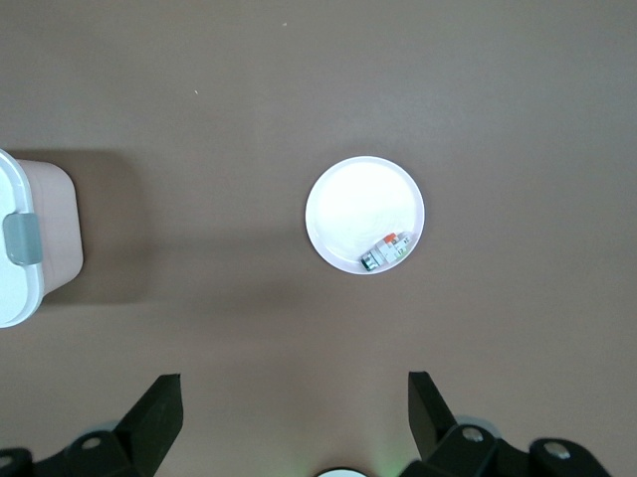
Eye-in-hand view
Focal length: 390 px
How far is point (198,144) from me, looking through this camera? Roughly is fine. Around 24 in.
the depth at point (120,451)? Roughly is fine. Around 4 in.
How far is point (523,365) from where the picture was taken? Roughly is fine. Around 26 in.
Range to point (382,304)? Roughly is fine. Around 25 in.
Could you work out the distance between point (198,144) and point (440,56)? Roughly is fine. Around 15 in.
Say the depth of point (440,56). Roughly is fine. Around 22 in.
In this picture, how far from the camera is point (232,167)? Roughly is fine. Around 24 in.
